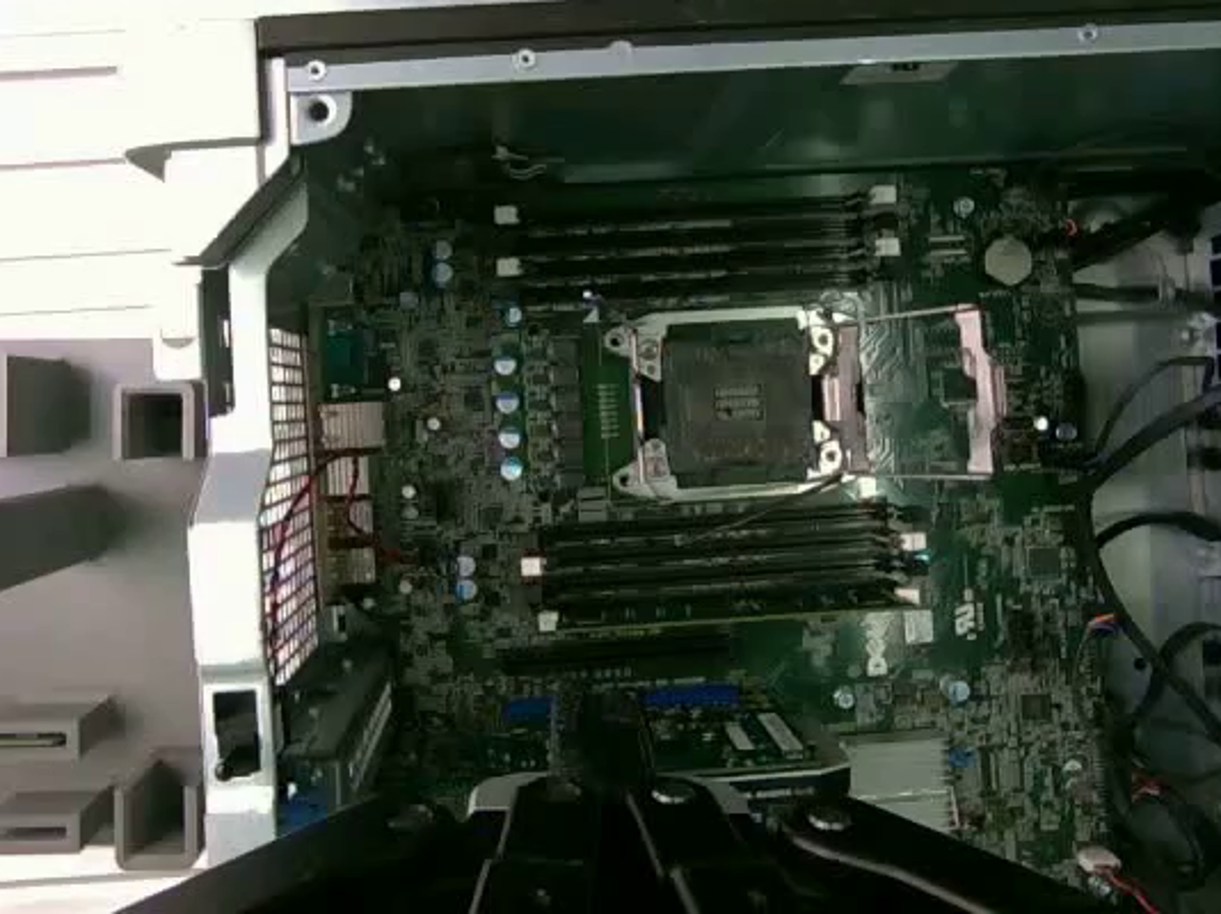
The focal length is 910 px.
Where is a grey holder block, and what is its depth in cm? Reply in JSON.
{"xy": [30, 821], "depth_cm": 34.4}
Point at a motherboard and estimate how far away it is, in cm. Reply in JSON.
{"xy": [712, 446], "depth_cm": 36.1}
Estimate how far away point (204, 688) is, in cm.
20.9
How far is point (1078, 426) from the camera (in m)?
0.368
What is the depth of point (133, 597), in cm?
37.1
